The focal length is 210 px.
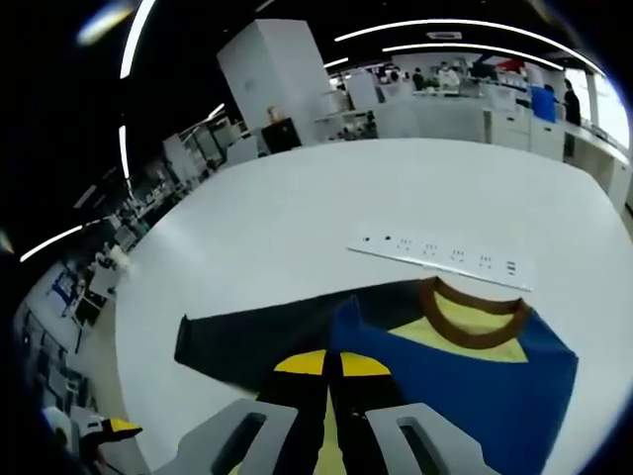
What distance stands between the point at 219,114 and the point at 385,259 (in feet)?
17.919

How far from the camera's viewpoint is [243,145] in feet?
4.312

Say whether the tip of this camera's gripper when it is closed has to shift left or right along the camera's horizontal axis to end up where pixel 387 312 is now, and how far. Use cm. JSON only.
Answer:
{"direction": "right", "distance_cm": 5.8}

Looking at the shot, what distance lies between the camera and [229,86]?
6.861 feet

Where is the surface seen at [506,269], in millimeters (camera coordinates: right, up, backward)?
(245, -21, -210)

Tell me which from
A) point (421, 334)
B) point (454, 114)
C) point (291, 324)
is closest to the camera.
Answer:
point (421, 334)

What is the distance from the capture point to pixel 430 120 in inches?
24.72

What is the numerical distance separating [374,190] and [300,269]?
0.837ft

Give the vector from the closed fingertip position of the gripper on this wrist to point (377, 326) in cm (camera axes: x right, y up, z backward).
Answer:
(4.5, -2.6, -9.7)

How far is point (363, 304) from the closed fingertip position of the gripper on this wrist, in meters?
0.126

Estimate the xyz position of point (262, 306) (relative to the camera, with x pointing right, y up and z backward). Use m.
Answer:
(-0.100, -0.079, -0.306)

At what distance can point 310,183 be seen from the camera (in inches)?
23.48

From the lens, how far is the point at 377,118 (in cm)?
74.3

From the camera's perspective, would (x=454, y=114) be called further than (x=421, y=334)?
Yes

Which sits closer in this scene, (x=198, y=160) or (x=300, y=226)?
(x=300, y=226)

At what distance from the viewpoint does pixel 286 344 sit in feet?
0.785

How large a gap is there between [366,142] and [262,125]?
2.328 metres

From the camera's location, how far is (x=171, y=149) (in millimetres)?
3673

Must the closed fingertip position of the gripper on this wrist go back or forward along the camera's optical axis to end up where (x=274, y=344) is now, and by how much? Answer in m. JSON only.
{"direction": "forward", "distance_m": 0.117}

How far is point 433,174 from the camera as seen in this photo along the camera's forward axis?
1.438ft

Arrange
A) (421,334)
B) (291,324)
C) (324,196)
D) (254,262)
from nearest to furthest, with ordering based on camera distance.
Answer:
1. (421,334)
2. (291,324)
3. (254,262)
4. (324,196)

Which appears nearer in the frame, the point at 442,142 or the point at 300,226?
the point at 300,226

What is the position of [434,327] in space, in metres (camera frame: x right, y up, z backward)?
(0.117, -0.079, -0.199)

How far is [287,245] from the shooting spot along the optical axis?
399 millimetres

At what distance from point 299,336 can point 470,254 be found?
0.850ft

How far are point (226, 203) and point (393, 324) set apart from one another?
757mm

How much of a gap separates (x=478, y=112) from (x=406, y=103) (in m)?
0.298
